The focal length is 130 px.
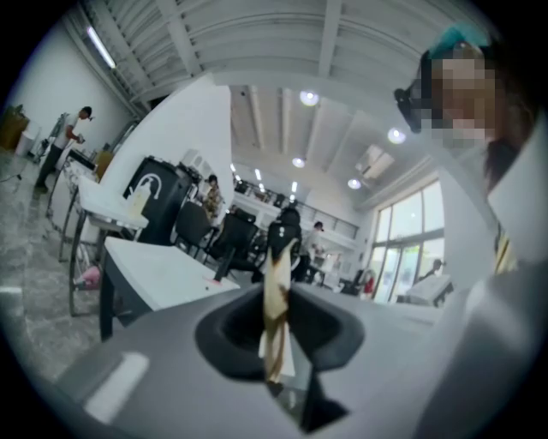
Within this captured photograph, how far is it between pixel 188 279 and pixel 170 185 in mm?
1098

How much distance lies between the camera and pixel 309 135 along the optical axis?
5577mm

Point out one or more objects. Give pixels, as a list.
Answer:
- pack [278, 275]

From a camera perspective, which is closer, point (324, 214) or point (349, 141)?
point (349, 141)

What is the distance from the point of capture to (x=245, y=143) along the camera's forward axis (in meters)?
7.183

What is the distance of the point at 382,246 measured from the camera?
4360mm

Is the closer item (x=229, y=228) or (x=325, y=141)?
(x=229, y=228)

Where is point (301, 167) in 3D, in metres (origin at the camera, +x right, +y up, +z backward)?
(1.431, 2.854, -6.720)

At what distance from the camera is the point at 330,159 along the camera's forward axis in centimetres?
611.3

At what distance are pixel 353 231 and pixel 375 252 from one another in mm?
1644

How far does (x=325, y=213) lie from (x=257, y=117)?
19.361 ft

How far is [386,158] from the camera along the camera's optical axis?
144.27 inches

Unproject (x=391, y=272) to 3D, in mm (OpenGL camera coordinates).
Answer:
(3984, -1813, -3360)

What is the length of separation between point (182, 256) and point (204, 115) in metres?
3.066

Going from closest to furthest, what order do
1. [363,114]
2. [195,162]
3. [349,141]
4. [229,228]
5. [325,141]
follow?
[229,228] < [195,162] < [363,114] < [349,141] < [325,141]

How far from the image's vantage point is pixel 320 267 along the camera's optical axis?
2594 mm

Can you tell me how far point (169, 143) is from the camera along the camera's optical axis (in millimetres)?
1744

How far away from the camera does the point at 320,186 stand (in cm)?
653.6
